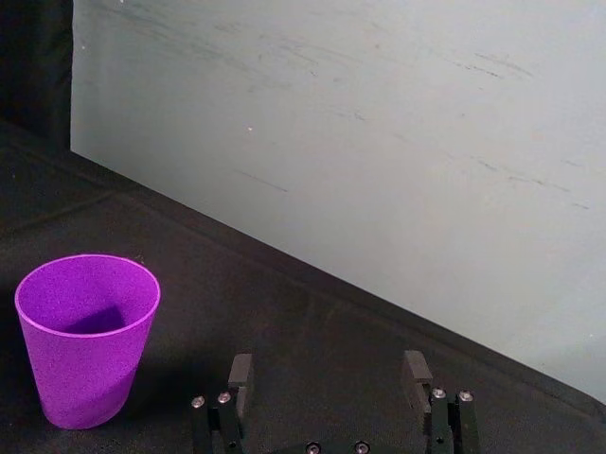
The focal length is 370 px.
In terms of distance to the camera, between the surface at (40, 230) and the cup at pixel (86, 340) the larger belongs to the surface at (40, 230).
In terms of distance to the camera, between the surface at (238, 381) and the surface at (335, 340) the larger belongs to the surface at (335, 340).
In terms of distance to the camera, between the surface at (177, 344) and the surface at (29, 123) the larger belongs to the surface at (29, 123).
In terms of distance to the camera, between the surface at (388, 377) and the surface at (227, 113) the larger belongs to the surface at (227, 113).
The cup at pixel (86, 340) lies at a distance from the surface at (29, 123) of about 78.7 centimeters.
